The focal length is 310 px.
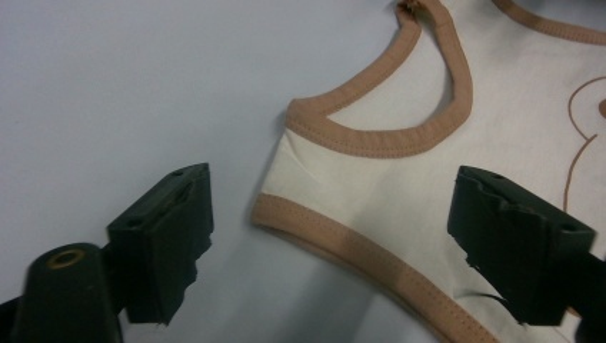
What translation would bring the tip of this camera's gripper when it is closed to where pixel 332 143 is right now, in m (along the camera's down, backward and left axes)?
(-0.015, -0.030, -0.003)

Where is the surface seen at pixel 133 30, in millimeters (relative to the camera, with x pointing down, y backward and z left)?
(-73, -160, 88)

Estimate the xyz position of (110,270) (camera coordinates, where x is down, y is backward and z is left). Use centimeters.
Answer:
(2.0, -6.3, 3.9)

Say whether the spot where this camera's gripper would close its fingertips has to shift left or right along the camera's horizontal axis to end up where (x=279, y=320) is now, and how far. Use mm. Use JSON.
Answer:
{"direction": "left", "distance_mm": 18}

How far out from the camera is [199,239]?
0.279 feet

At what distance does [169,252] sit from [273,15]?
151 millimetres

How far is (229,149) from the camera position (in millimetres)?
136

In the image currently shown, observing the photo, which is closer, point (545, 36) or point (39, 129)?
point (39, 129)

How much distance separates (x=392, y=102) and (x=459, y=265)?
0.08 meters

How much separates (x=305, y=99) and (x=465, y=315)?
112mm

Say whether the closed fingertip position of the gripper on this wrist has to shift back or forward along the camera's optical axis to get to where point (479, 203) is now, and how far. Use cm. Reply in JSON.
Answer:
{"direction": "back", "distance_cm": 3.0}

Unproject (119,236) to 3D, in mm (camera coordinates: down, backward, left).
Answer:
(13, -62, 37)

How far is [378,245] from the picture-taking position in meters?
0.12

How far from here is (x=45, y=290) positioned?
2.05 inches

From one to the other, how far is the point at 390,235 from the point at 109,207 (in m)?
0.11

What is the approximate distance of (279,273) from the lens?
11.6 centimetres

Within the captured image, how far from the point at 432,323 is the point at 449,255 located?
28 mm

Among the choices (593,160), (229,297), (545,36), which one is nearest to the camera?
(229,297)

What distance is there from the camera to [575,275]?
0.207 ft

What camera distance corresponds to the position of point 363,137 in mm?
144

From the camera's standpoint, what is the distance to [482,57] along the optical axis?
177mm

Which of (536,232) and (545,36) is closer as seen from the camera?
(536,232)

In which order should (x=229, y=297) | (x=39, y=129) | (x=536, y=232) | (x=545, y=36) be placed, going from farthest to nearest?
(x=545, y=36) > (x=39, y=129) > (x=229, y=297) > (x=536, y=232)

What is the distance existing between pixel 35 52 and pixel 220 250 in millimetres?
135

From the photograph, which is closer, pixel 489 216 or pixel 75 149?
pixel 489 216

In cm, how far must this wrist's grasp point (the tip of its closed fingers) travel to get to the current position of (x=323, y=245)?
2.8

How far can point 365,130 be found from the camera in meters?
0.15
